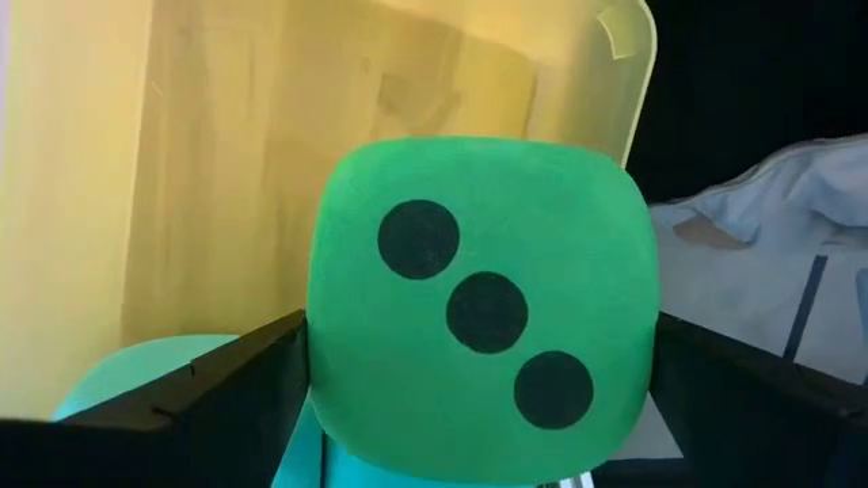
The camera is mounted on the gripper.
<question>i need to know: does the green die go farther from the camera or closer to the camera when it's moved to the yellow bin @ (191, 103)?
(A) closer (B) farther</question>
<answer>B</answer>
<question>Toward the yellow bin @ (191, 103), does the green die need to move up or down in the image?
(A) down (B) up</question>
<answer>B</answer>
<question>To back off from the yellow bin @ (191, 103), should the gripper slide right or left?
(A) right (B) left</question>
<answer>A</answer>
<question>Seen from the wrist camera, is moving the green die toward the yellow bin @ (191, 103) a move to the right or to the left?
(A) left (B) right</question>
<answer>A</answer>
